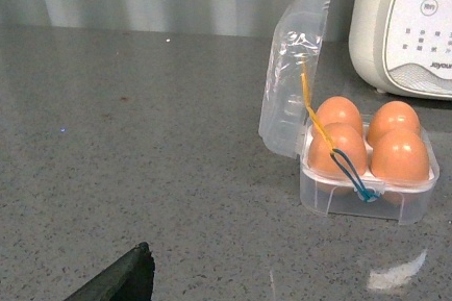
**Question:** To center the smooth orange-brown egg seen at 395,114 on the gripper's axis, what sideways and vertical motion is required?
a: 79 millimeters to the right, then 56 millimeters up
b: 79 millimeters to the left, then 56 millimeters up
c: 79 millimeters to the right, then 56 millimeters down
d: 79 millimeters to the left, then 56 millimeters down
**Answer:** c: 79 millimeters to the right, then 56 millimeters down

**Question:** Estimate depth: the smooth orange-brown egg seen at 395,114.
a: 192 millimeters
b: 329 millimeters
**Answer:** b: 329 millimeters

